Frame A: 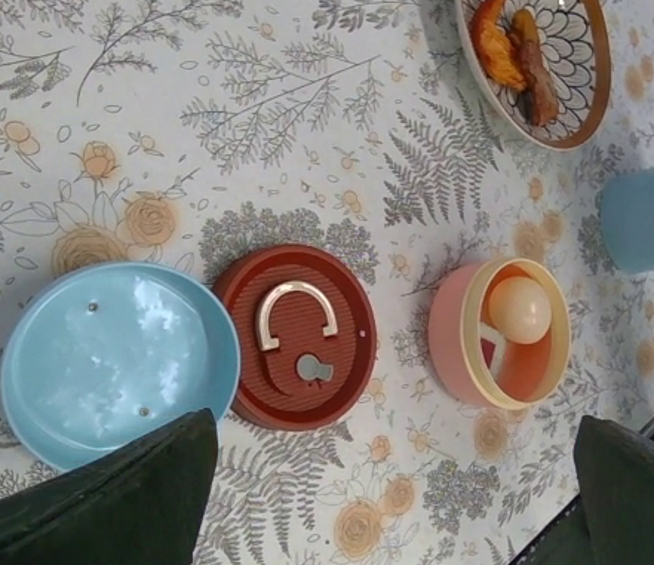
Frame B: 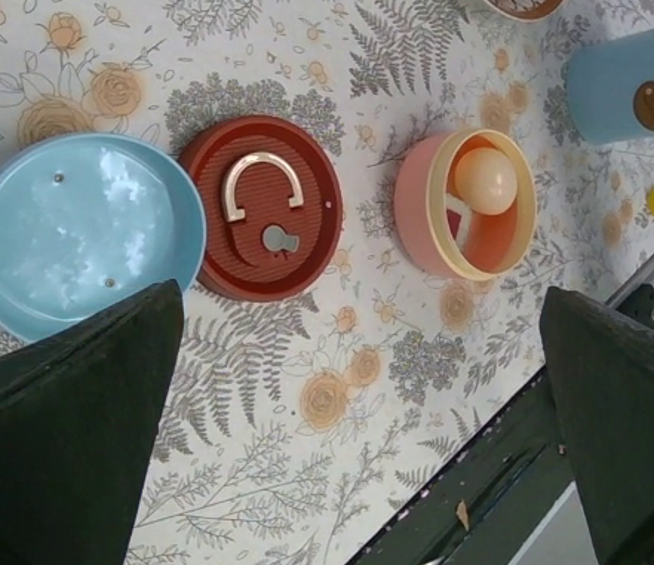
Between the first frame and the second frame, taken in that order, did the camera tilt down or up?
Down.
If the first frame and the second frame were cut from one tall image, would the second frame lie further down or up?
Down.
